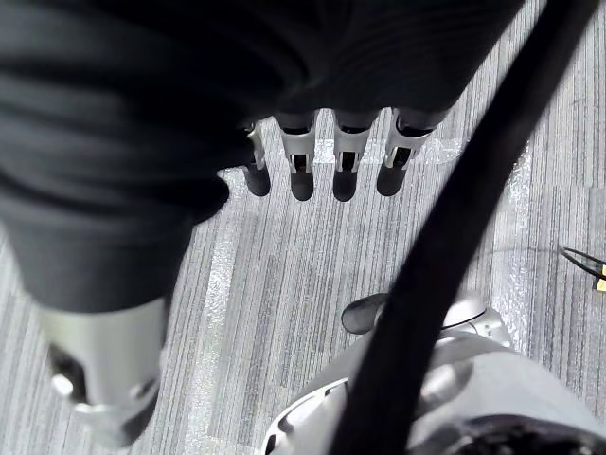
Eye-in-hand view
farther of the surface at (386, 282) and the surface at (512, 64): surface at (386, 282)
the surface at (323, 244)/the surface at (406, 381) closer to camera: surface at (406, 381)
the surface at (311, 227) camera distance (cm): 60.4
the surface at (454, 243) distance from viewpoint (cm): 8.1
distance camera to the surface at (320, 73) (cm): 6.7
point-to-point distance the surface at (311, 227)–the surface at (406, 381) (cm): 53.3
